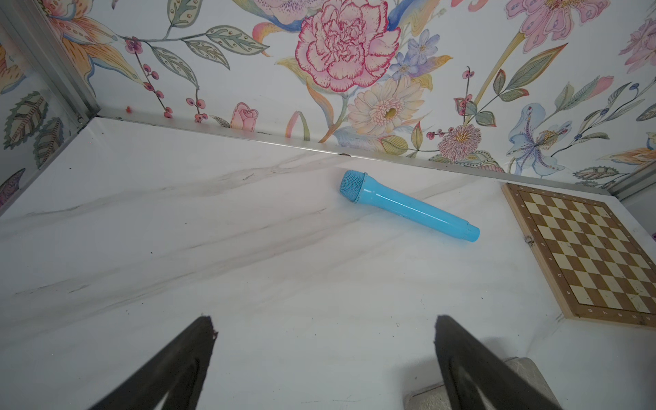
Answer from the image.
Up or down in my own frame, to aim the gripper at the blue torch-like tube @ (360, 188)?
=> down
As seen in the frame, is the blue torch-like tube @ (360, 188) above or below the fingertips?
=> above
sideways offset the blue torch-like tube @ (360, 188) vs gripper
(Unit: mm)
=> 54 mm right
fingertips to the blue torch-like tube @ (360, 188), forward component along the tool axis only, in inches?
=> 10.0 in
